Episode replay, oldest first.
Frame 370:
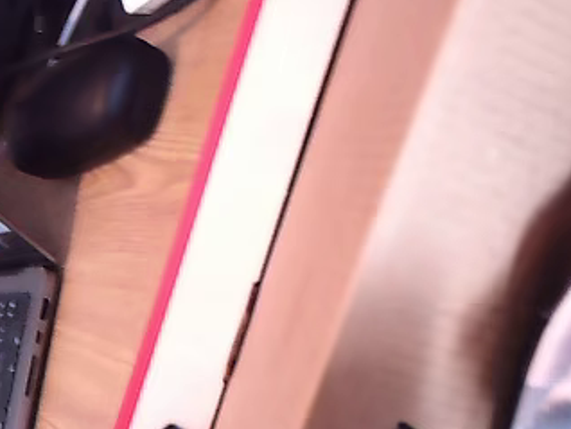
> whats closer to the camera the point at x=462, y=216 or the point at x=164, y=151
Closer: the point at x=462, y=216
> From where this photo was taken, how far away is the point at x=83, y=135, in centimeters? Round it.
It's about 47 cm away.
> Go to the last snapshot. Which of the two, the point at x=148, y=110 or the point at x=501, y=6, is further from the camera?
the point at x=148, y=110
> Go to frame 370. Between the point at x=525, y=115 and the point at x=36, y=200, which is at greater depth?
I think the point at x=36, y=200.
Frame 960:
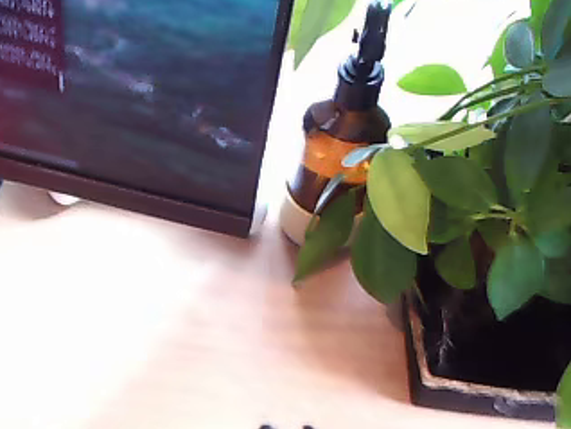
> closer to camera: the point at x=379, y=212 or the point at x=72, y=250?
the point at x=379, y=212
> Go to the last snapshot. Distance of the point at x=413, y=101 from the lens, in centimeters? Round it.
Maybe 54 cm.
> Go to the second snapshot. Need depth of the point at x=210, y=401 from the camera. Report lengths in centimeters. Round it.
The point at x=210, y=401 sits about 51 cm away.
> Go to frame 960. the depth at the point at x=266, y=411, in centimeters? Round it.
I'd estimate 51 cm.
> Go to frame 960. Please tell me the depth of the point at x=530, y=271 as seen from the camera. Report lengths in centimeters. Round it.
Looks like 39 cm.
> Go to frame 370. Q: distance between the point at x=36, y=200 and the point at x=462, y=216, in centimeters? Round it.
The distance is about 46 cm.
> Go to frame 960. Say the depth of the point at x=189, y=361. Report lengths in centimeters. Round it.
52 cm or so.
